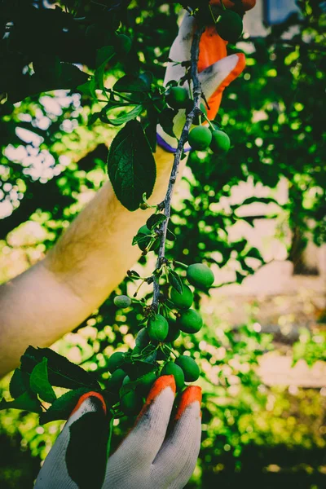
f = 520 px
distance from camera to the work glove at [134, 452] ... 0.391 meters
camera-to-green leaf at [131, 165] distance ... 0.438 meters
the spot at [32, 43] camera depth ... 0.407 meters
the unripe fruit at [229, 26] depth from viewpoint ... 0.452 meters
